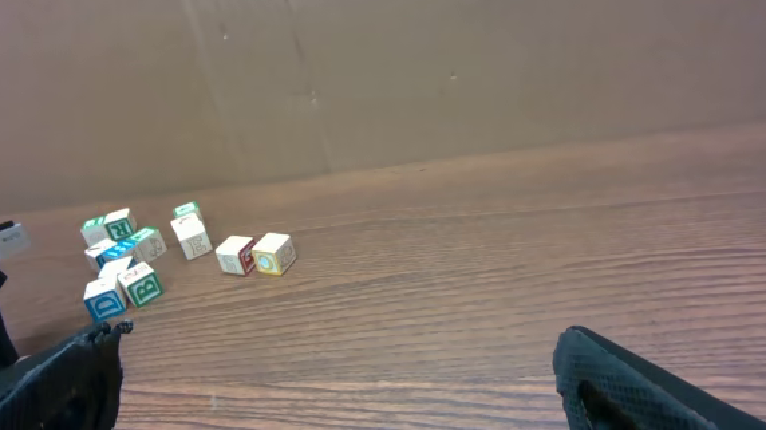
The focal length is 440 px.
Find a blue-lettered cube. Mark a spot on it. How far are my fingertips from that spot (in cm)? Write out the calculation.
Where the fingertips would meet: pixel (347, 346), depth ≈ 9.5 cm
Blue-lettered cube: pixel (103, 294), depth ≈ 42.8 cm
Ahead = object depth − fingertip depth = 42.8 − 9.5 = 33.3 cm
Right of the fingertips ≈ -24.2 cm
Down from the fingertips ≈ 7.1 cm
Distance = √(ahead² + right² + down²) = √(33.3² + (-24.2)² + 7.1²) = 41.8 cm
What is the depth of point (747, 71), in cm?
51.2
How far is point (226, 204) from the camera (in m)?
0.64
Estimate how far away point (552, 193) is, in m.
0.48
